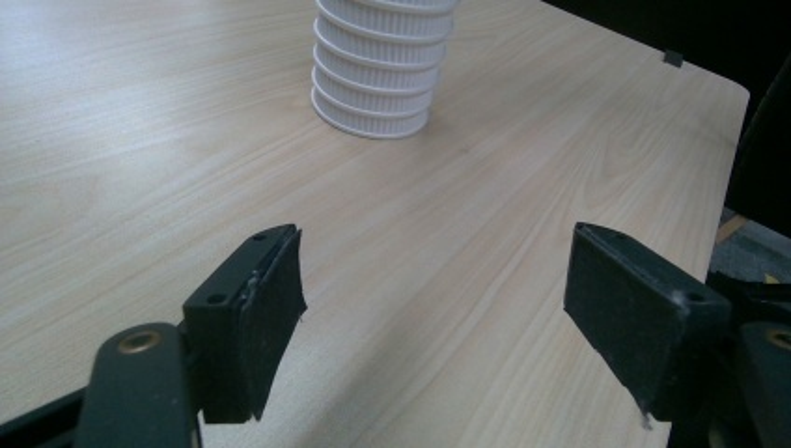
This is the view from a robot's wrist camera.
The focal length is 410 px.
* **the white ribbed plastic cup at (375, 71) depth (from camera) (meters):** 0.217
